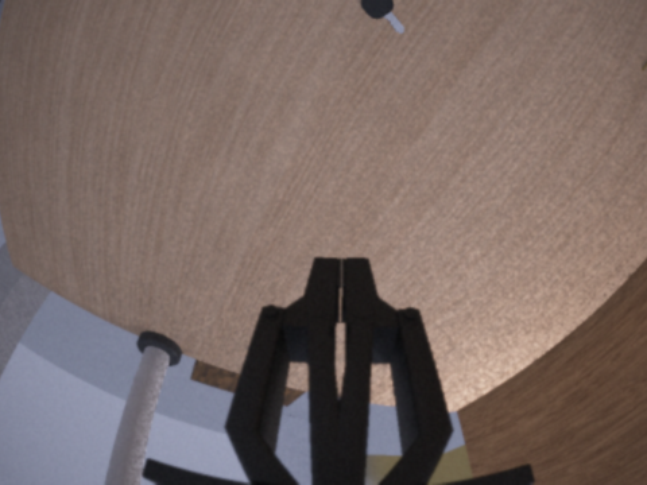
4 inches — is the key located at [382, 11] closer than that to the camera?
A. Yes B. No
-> B
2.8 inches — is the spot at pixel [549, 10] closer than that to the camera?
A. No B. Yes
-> A
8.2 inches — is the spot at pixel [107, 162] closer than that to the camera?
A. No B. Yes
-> A
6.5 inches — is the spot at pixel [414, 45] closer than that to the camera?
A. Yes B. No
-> B
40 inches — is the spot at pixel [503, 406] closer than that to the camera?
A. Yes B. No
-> A
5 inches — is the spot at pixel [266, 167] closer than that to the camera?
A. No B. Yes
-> A
